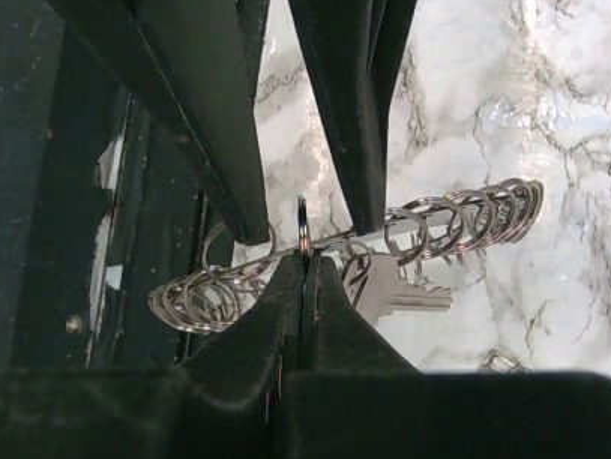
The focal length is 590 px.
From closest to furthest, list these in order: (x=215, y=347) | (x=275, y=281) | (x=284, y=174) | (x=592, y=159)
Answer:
(x=215, y=347), (x=275, y=281), (x=592, y=159), (x=284, y=174)

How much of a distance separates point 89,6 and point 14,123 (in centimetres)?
38.8

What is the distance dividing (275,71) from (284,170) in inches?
2.73

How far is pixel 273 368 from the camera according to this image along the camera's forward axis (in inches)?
3.25

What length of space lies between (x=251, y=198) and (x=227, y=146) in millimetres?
15

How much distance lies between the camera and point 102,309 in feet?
1.343

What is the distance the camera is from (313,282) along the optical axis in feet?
0.412

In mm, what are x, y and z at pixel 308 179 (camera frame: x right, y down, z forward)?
(2, -33, 384)

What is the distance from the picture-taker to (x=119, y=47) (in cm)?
10.3

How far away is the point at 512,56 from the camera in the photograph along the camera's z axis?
359 mm

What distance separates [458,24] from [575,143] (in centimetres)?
10.6

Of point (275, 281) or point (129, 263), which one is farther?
point (129, 263)

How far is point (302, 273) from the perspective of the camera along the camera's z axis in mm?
132

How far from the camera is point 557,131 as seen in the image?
349 mm

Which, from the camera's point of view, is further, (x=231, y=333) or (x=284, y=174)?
(x=284, y=174)

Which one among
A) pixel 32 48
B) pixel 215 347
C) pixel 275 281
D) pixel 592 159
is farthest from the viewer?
pixel 32 48

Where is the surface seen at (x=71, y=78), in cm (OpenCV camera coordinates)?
(-17.1, -11.0, 43.1)

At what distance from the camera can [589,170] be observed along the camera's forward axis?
1.126ft

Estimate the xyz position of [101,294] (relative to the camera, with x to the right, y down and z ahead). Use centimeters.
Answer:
(-13.8, 4.4, 41.1)

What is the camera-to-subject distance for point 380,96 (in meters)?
0.132

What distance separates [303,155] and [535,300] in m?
0.169

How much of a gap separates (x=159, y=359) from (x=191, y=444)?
0.372 meters

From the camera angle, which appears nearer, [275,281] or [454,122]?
[275,281]
